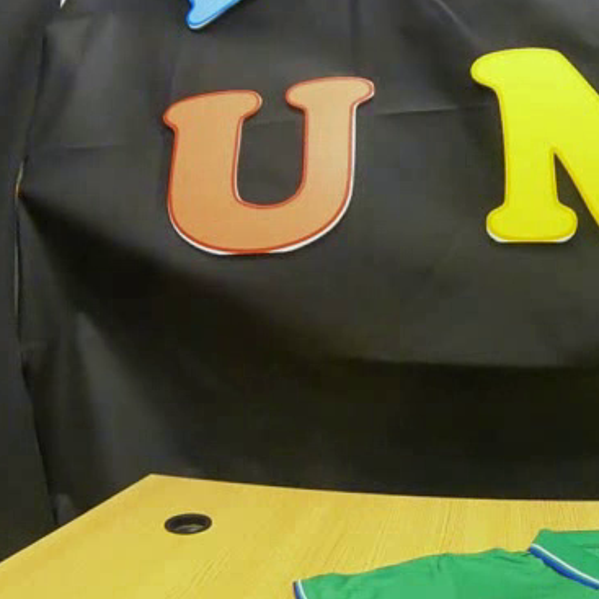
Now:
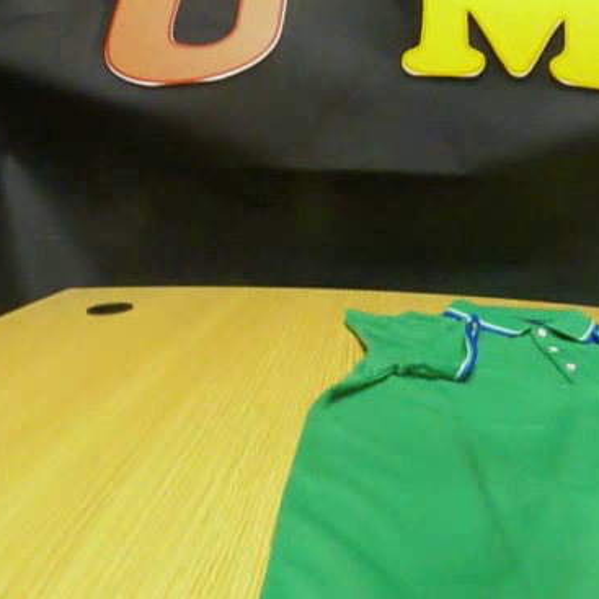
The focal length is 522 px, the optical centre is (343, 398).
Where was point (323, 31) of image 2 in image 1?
[398, 184]
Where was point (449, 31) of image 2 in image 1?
[535, 182]
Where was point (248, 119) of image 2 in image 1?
[328, 300]
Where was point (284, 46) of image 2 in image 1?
[358, 206]
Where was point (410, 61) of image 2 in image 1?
[495, 224]
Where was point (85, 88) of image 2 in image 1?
[153, 249]
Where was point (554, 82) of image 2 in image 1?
out of view
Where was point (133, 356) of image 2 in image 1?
out of view
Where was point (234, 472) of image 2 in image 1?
out of view
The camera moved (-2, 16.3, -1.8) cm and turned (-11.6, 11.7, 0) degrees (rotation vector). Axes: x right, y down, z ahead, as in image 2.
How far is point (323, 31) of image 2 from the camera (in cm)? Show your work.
Match in image 1: (398, 184)
Lens distortion: too large to triangulate
Depth by eye: about 54.4 cm
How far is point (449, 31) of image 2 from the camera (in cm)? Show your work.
Match in image 1: (535, 182)
Lens distortion: too large to triangulate
Depth by eye: about 52.1 cm
